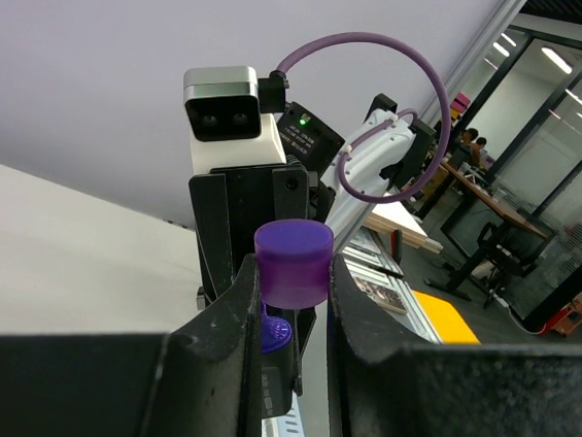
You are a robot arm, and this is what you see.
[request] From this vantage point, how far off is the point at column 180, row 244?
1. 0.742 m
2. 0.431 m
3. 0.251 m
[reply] 1
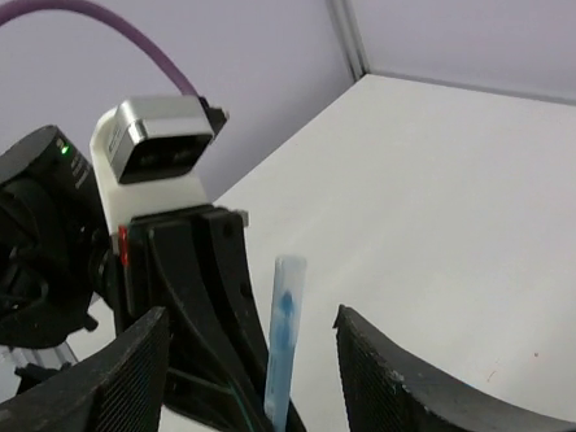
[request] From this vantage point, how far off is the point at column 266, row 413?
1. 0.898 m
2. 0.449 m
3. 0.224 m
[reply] 3
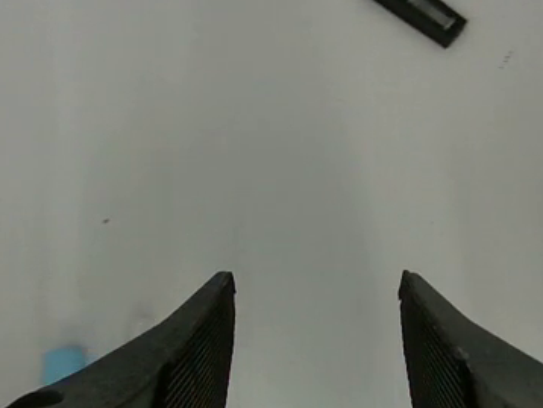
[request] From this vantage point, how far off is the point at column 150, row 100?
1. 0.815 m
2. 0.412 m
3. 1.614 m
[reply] 2
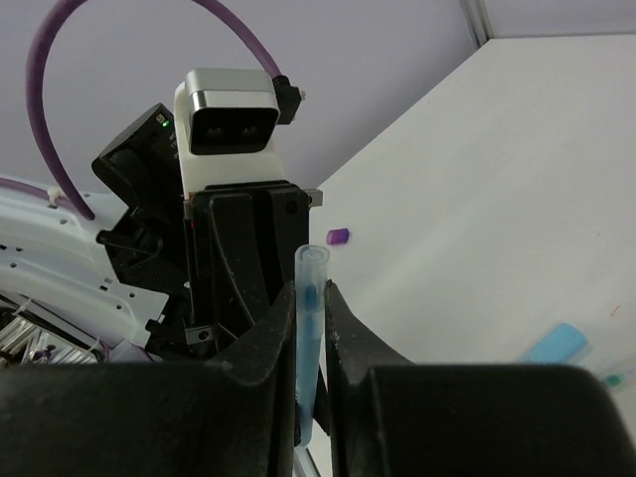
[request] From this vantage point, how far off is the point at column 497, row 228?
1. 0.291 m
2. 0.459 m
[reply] 2
